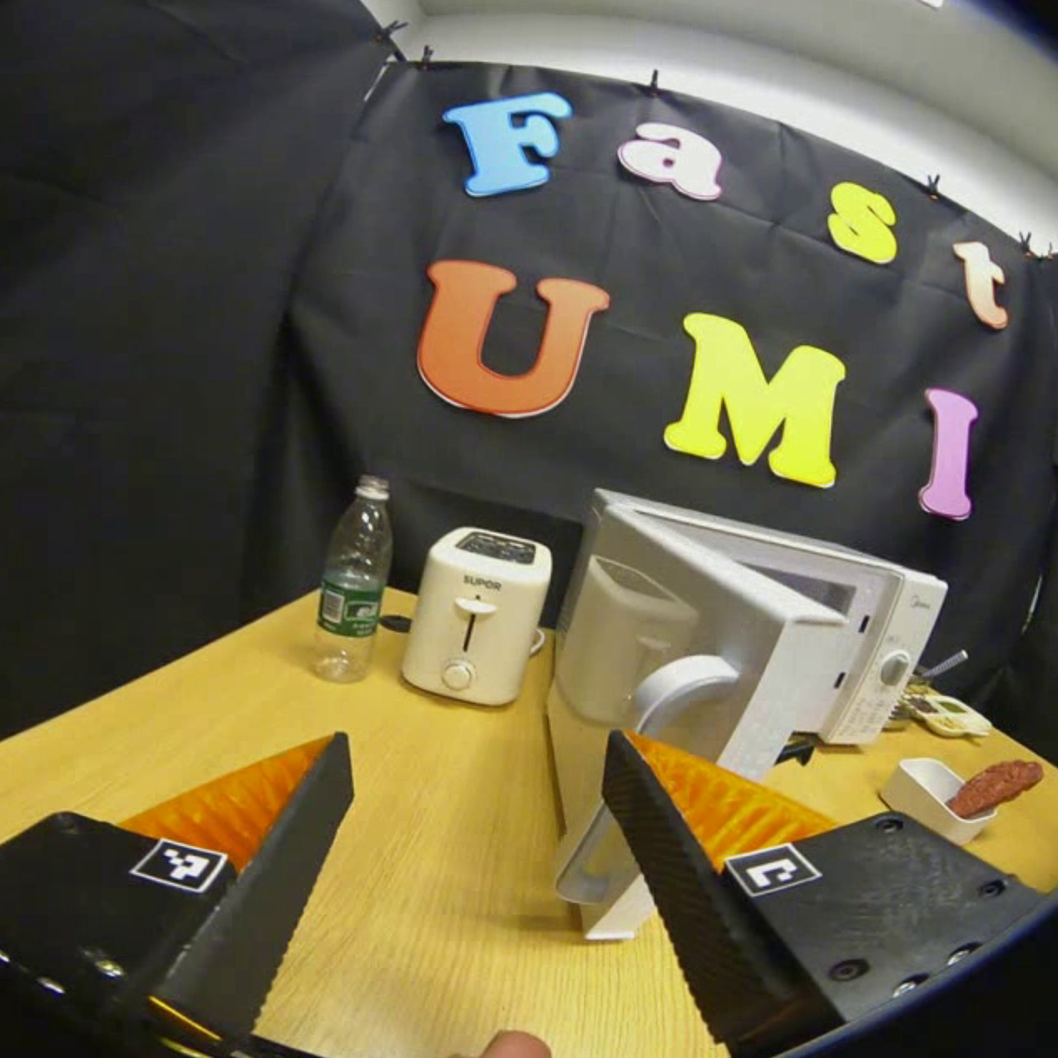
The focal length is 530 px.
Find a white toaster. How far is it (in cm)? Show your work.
Position in the image: (483, 578)
Endpoints: (416, 600), (537, 631)
Span in the image = sqrt((537 - 416)**2 + (631 - 600)**2) = 125 px
True span ~ 11.6 cm
Depth = focal length * true span / span in the image = 530 * 11.6 / 125 = 49.2 cm
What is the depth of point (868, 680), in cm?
44.4
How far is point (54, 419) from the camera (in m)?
0.49
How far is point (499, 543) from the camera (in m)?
0.59
